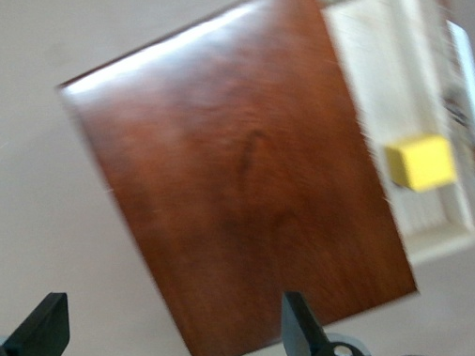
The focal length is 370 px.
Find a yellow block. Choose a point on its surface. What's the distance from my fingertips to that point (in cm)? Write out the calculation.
Where the fingertips would meet: at (175, 305), depth ≈ 16.4 cm
Yellow block: at (421, 161), depth ≈ 39.7 cm
Forward = object depth - fingertip depth = 39.7 - 16.4 = 23.3 cm
Right of the fingertips ≈ 25.6 cm
Down from the fingertips ≈ -6.9 cm
Straight-line distance = √(forward² + right² + down²) = √(23.3² + 25.6² + (-6.9)²) = 35.3 cm
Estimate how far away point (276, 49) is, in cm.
33.4
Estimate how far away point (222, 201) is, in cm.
36.6
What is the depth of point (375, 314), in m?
0.614
